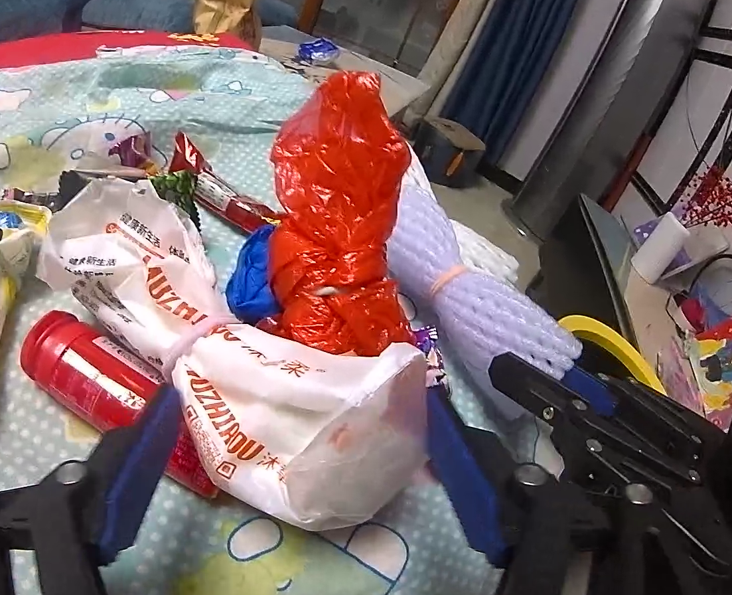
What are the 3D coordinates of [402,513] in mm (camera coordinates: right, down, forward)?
(18, 90, 153)

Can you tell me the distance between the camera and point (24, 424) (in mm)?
109

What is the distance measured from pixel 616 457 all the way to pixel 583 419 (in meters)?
0.021

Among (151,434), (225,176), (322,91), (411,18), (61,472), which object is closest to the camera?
(61,472)

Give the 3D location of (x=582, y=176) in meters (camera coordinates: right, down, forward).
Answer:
(1.015, -0.534, 1.632)

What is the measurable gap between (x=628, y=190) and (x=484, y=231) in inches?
31.74

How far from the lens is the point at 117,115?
217 millimetres

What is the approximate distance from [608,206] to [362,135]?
200.9 centimetres

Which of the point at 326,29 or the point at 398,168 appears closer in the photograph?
the point at 398,168

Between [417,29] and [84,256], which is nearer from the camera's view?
[84,256]

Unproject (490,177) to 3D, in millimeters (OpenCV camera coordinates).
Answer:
(701, -648, 2117)

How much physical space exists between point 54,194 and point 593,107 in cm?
190.2

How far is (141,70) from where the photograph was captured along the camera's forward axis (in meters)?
0.295

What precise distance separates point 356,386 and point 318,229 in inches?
3.42

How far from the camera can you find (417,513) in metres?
0.155

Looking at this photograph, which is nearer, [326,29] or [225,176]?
[225,176]

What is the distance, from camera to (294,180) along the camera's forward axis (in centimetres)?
17.3

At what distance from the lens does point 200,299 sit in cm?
12.6

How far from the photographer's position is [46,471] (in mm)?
102

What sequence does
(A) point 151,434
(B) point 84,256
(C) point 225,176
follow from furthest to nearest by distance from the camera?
(C) point 225,176, (B) point 84,256, (A) point 151,434

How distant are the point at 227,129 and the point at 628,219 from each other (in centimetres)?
183.6

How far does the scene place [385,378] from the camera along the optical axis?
3.90 inches

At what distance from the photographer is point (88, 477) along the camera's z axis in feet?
0.200
